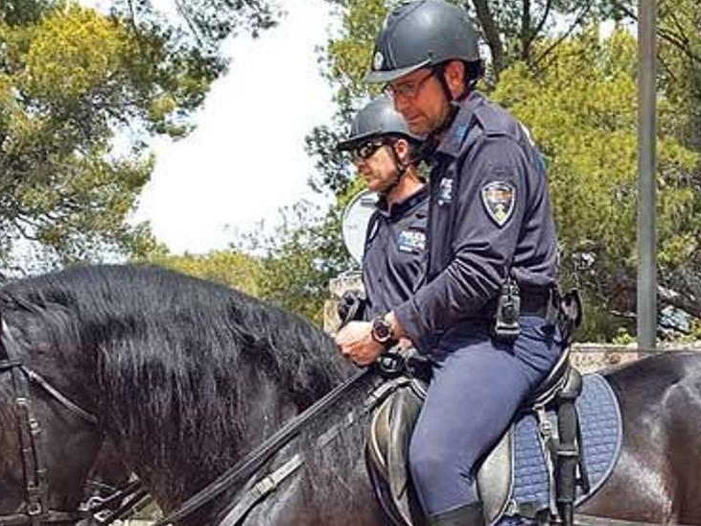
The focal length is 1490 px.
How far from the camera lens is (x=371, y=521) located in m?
3.42

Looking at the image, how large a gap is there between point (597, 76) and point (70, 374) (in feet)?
55.3

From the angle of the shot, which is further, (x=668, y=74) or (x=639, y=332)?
(x=668, y=74)

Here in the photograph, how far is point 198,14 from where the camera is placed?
45.6ft

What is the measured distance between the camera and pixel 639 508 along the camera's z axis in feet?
12.1

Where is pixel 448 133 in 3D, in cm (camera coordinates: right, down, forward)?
(22, -29, 341)

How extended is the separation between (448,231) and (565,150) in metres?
14.6

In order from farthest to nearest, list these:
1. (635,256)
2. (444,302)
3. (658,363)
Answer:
(635,256)
(658,363)
(444,302)

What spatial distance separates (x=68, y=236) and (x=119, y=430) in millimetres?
16359

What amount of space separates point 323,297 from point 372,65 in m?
20.3

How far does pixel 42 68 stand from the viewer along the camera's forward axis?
18.6 m

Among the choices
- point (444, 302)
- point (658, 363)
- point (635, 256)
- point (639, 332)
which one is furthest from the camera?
point (635, 256)

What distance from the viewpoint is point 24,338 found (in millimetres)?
3341

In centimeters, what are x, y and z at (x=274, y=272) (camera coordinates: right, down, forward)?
(-126, 15, 2477)

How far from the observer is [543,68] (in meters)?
20.6

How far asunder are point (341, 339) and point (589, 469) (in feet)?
2.28

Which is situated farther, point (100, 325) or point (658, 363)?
point (658, 363)

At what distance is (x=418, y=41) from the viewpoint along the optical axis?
10.9ft

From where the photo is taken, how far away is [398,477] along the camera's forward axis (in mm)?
3317

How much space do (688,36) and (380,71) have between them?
53.4 feet

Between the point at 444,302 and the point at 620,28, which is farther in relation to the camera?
the point at 620,28

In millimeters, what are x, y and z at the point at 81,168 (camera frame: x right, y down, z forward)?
(-3558, -1249, 19511)

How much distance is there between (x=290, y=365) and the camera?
355cm
